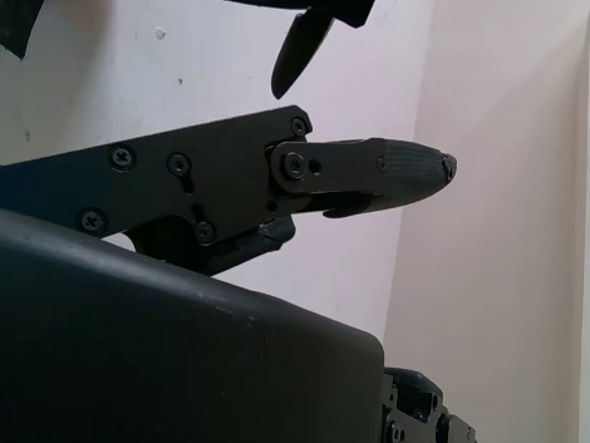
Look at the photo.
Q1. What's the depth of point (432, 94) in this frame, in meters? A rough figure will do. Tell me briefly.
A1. The camera is separated from point (432, 94) by 0.73 m.

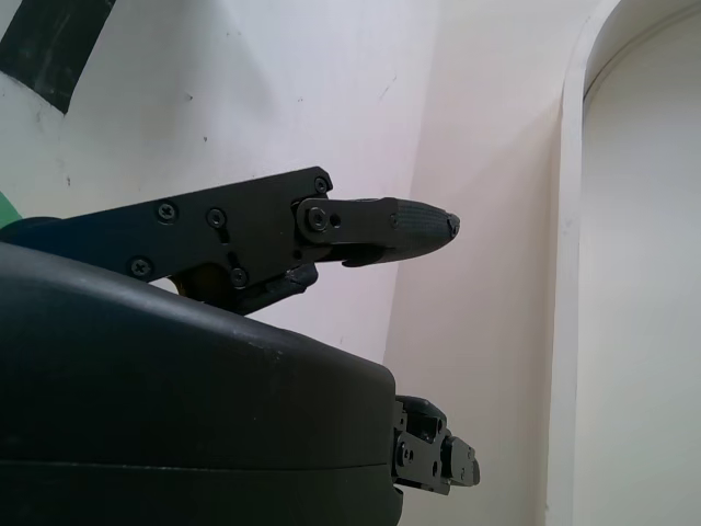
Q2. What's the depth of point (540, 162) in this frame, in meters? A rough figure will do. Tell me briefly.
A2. The camera is separated from point (540, 162) by 0.71 m.

